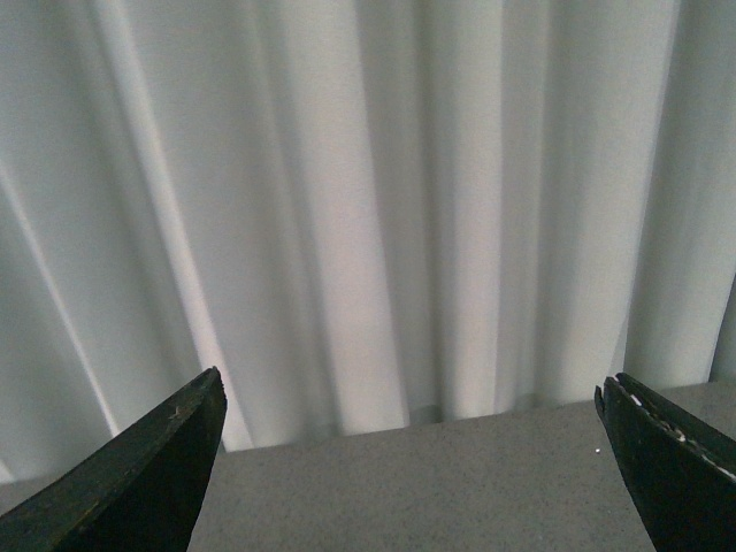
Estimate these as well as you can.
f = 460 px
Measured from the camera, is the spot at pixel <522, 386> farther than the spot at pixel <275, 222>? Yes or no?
Yes.

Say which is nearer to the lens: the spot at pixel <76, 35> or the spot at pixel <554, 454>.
The spot at pixel <76, 35>.

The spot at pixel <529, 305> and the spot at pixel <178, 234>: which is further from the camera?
The spot at pixel <529, 305>.

